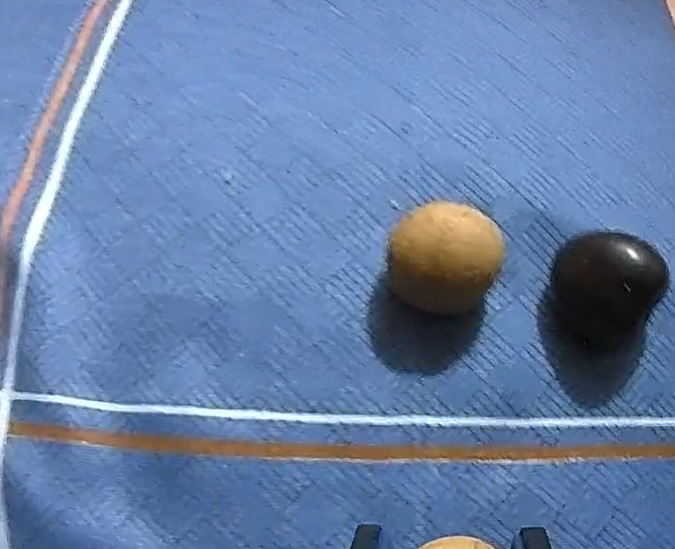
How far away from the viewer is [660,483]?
0.369 feet

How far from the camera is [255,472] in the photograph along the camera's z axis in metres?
0.11

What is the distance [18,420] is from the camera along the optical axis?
114 millimetres

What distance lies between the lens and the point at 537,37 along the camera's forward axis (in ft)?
0.52

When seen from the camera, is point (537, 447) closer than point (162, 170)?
Yes

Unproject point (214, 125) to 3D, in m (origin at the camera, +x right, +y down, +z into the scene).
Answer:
(-0.030, -0.036, 0.142)

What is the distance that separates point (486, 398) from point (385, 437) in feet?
0.07

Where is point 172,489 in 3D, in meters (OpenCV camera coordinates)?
(-0.033, 0.040, 0.111)

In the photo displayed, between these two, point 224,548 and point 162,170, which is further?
point 162,170

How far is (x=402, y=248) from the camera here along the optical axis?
11.6 centimetres

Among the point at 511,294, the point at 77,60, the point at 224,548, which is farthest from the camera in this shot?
the point at 77,60

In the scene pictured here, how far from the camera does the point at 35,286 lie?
126 mm

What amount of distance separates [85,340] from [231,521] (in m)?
0.05

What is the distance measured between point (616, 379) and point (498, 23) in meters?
0.10

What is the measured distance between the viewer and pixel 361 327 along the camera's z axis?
0.12 m

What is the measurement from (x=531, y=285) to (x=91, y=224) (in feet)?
0.33

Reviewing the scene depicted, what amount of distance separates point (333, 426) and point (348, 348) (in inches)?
0.64

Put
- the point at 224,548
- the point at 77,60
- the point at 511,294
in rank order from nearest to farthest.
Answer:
the point at 224,548 → the point at 511,294 → the point at 77,60

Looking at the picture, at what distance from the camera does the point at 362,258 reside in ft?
0.42

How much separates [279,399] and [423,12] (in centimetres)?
11.2

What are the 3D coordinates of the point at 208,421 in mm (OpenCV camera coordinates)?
(-26, 28, 116)

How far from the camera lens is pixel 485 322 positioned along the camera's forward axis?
0.12 metres
